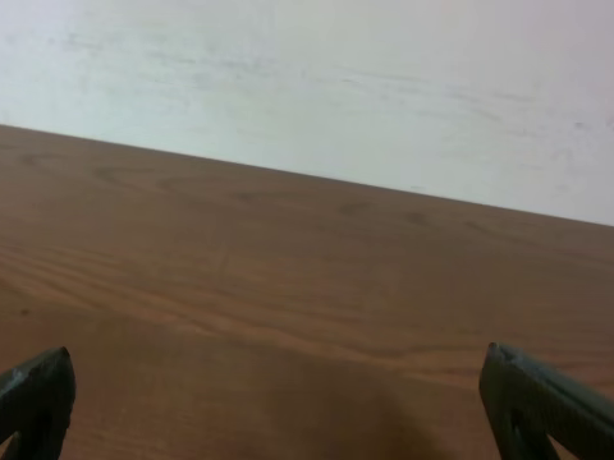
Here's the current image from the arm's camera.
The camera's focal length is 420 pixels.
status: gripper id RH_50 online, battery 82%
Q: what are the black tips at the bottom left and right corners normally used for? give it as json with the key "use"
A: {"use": "gripping and holding objects"}
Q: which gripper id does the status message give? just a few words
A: RH_50
Q: What's the camera's distance to the surface at (612,313)?
A: about 42.7 centimeters
Q: Give the depth of the white wall at (315,77) relative to the camera.
A: about 54.2 centimeters
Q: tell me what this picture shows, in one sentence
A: a bare brown wood-grain surface with a scuffed white surface behind it, and two dark gripper tips poking in at the bottom corners.
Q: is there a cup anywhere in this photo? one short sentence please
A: no, there's no cup in view.
Q: Straight-line distance, the white wall at (315,77) to the surface at (363,230)?
A: about 21.3 centimeters
